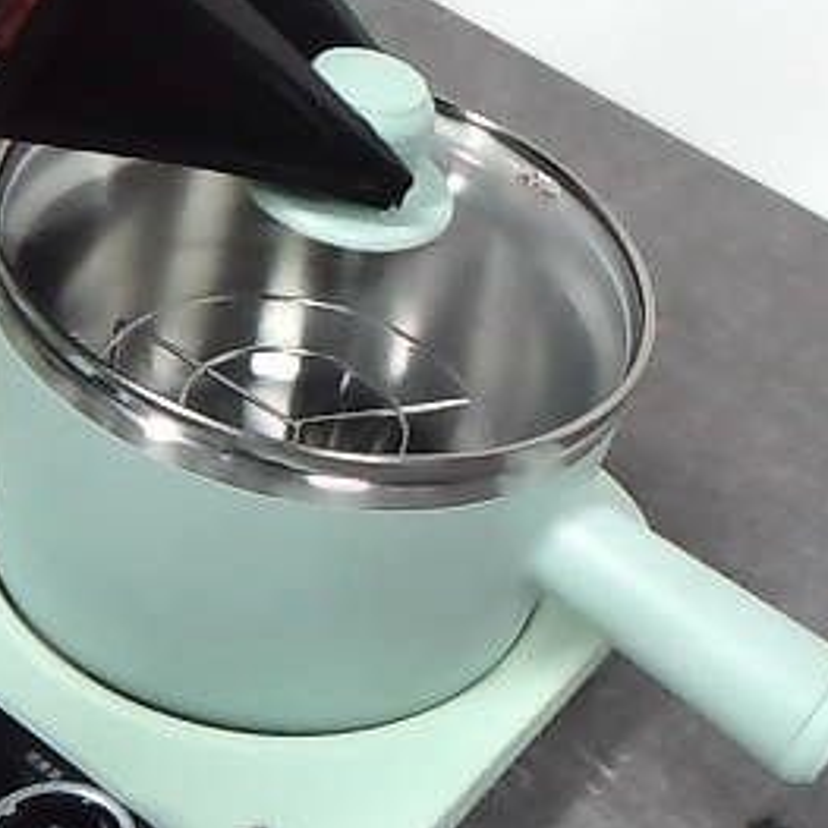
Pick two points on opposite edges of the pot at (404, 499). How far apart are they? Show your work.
True size ≈ 15.7 cm
Edge pixels: (403, 712), (458, 110)
Apparent size = √((458 − 403)² + (712 − 110)²) = 605 px
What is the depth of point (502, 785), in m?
0.420
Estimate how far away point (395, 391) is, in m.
0.395
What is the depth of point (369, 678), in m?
0.335
